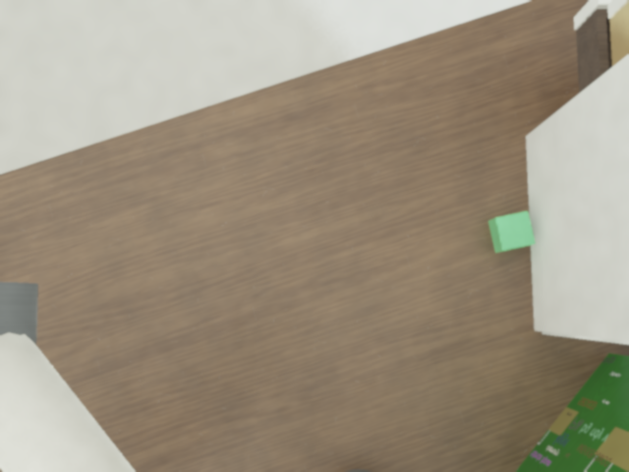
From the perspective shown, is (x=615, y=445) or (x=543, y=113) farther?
(x=543, y=113)

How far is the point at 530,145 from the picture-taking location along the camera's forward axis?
0.847 m

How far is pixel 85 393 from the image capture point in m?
0.839

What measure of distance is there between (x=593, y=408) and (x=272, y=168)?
1.302ft

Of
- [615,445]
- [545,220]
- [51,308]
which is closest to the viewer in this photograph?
[615,445]

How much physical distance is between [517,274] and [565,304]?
0.114 metres

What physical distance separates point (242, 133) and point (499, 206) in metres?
0.282

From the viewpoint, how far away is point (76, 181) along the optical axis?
2.815 feet

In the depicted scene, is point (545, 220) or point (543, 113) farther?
point (543, 113)

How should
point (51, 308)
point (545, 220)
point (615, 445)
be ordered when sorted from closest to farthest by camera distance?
point (615, 445) < point (545, 220) < point (51, 308)

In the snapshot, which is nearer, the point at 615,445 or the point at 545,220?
the point at 615,445

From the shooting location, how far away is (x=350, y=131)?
0.863 metres

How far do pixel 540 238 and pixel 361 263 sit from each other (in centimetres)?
18.2

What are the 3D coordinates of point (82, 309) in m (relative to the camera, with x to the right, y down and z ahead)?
(-0.241, 0.076, 0.846)

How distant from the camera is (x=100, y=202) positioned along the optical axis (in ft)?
2.809

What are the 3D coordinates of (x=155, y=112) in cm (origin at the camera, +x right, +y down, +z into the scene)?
(-35.6, -27.7, 182.7)

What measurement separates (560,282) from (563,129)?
0.140 meters

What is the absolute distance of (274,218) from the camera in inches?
33.66

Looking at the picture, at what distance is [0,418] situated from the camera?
43.6 centimetres

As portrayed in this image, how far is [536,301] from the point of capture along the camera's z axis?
83.7 cm

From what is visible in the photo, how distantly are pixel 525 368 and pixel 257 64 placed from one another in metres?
1.176

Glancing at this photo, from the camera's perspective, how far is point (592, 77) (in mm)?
728

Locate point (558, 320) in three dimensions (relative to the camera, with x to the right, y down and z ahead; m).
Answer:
(0.228, 0.078, 0.761)
